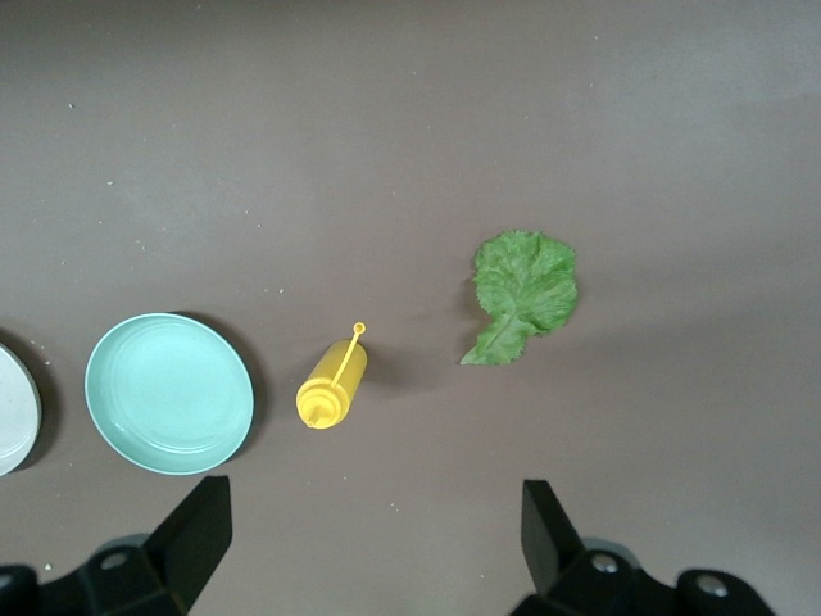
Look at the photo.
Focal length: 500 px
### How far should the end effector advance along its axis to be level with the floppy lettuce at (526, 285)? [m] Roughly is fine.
0.39m.

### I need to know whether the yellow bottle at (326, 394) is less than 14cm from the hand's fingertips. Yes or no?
No.

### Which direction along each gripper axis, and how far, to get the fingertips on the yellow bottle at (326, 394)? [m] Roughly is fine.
Left: 0.06m, down: 0.04m and forward: 0.26m.

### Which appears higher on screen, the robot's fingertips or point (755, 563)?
The robot's fingertips.

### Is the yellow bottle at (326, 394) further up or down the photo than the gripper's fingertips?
Up.

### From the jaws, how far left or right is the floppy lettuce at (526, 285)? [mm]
Right: 139mm.

